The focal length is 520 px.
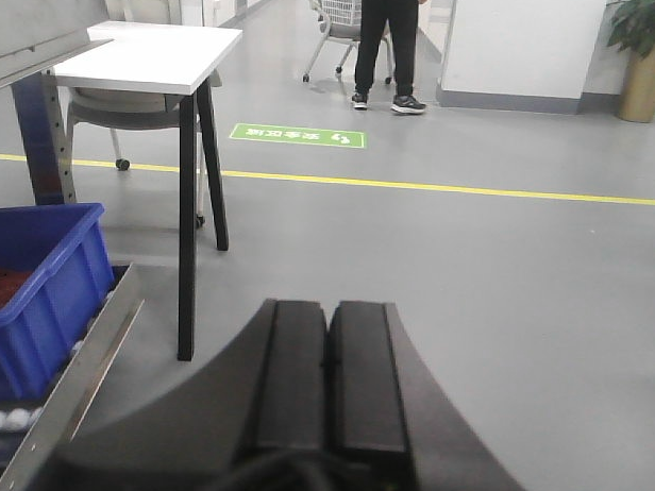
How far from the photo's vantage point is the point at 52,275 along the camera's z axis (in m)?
0.848

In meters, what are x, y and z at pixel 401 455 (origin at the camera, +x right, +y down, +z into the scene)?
(0.010, 0.029, 0.075)

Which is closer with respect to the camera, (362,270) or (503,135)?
(362,270)

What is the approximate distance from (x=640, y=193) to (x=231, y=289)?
2043 millimetres

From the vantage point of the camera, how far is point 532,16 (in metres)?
3.499

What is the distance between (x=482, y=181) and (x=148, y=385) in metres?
1.872

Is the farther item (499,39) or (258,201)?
(499,39)

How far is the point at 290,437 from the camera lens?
7.2cm

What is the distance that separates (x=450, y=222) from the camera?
7.221ft

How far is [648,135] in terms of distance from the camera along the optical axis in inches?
134.05

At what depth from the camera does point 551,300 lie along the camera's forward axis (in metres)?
1.759

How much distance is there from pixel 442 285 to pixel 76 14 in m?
1.358

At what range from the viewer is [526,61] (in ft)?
11.902

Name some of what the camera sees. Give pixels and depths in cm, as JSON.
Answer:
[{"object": "blue bin", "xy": [49, 291], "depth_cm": 85.8}]

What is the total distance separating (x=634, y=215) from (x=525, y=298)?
0.965 meters

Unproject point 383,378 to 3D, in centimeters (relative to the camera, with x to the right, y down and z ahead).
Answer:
(1.0, 2.3, 9.2)

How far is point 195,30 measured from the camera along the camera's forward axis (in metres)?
1.579

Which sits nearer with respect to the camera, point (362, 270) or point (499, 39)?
point (362, 270)
